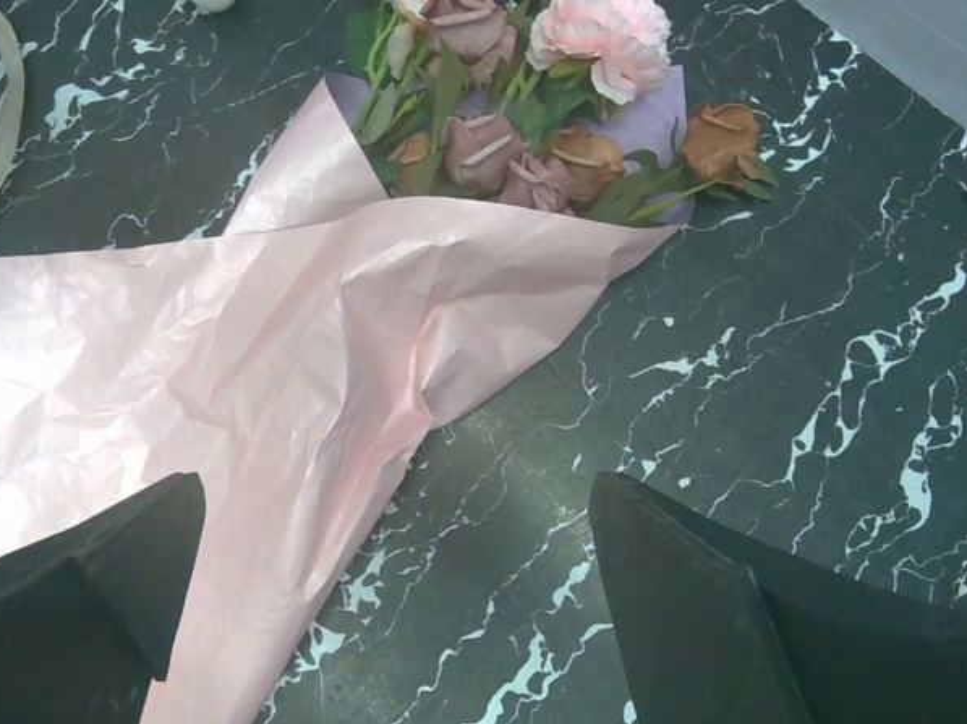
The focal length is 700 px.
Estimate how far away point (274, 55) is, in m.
0.44
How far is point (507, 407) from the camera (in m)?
0.40
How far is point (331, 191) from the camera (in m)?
0.36
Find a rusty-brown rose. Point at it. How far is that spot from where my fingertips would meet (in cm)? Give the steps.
Where the fingertips would meet: at (395, 486), depth ≈ 14.9 cm
Rusty-brown rose: at (592, 154), depth ≈ 37.7 cm
Ahead = object depth - fingertip depth = 37.7 - 14.9 = 22.8 cm
Right of the fingertips ≈ 10.3 cm
Down from the fingertips ≈ -14.9 cm
Total distance = √(ahead² + right² + down²) = √(22.8² + 10.3² + (-14.9)²) = 29.1 cm
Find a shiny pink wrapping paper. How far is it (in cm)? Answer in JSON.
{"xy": [253, 357], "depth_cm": 34.5}
